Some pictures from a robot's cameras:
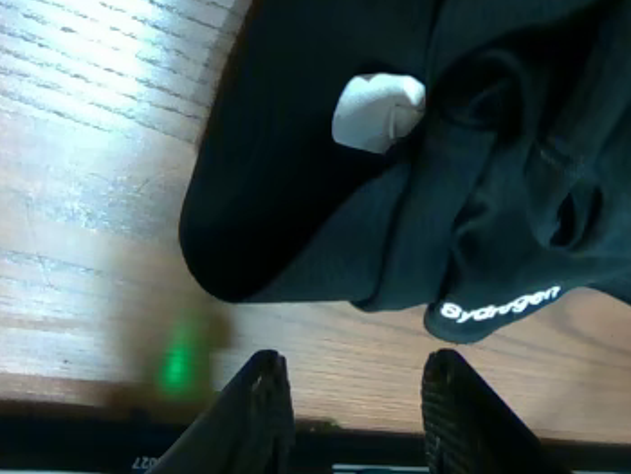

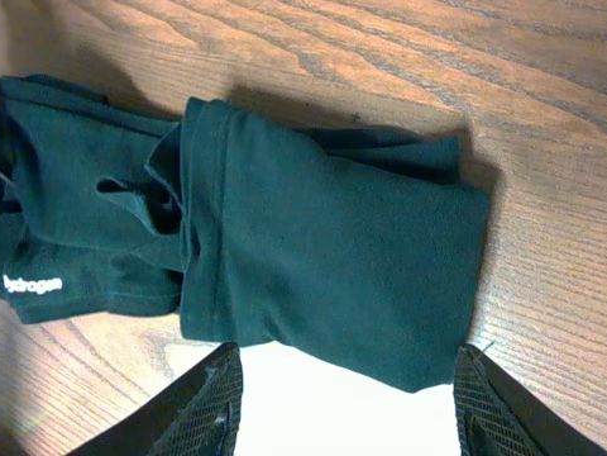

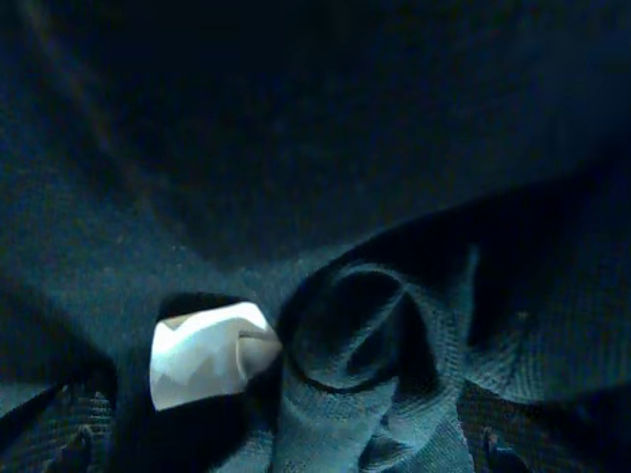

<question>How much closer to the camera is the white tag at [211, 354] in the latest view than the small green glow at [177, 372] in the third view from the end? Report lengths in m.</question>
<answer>0.203 m.</answer>
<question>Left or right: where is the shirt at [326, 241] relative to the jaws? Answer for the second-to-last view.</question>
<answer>Left.</answer>
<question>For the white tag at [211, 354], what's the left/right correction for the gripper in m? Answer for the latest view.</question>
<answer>0.015 m left.</answer>
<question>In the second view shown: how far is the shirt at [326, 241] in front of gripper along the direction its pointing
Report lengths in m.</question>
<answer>0.137 m.</answer>
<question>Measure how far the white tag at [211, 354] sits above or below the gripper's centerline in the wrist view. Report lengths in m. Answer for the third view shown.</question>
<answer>0.009 m up.</answer>
